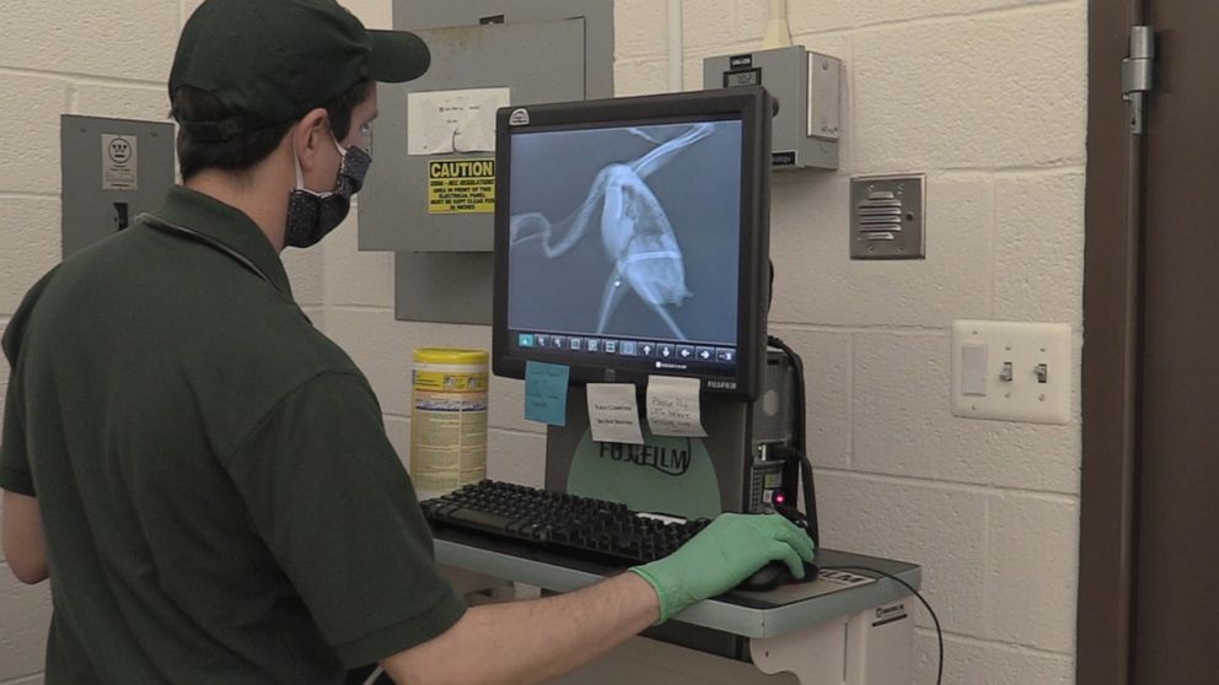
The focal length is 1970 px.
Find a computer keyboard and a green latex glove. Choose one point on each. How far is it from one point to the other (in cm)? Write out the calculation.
Computer keyboard: pixel (562, 522), depth ~ 248.8 cm
Green latex glove: pixel (725, 559), depth ~ 228.0 cm
Gap across the image ~ 19.6 cm
Depth gap = 248.8 - 228.0 = 20.8 cm
Distance = sqrt(gap across the image**2 + depth gap**2) = sqrt(19.6**2 + 20.8**2) = 28.6 cm
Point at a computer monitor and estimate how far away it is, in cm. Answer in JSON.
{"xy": [635, 239], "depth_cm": 255.2}
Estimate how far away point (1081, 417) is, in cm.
256.9
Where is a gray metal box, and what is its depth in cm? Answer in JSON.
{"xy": [454, 74], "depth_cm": 322.0}
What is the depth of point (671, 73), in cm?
298.6
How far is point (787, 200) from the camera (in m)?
2.85
